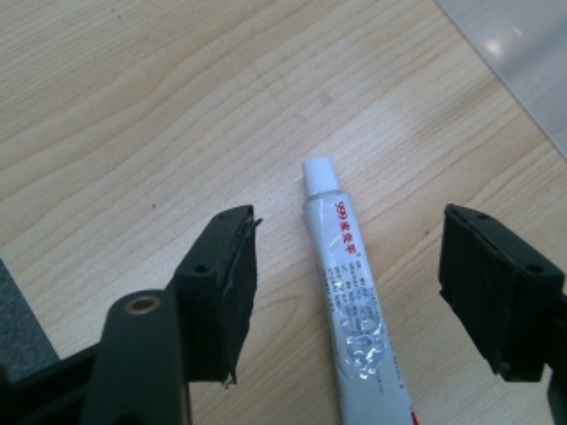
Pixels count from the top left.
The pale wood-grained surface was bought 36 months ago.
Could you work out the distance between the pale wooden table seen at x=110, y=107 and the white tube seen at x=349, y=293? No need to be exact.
0.15 m
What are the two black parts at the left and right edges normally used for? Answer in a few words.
Gripping objects
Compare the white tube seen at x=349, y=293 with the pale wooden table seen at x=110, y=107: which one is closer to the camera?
the white tube
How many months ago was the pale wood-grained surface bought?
It was bought 36 months ago.
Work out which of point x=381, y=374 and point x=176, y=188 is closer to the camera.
point x=381, y=374
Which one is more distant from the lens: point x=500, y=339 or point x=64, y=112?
point x=64, y=112
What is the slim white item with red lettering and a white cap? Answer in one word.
Tube
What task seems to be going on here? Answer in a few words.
Picking up the white tube
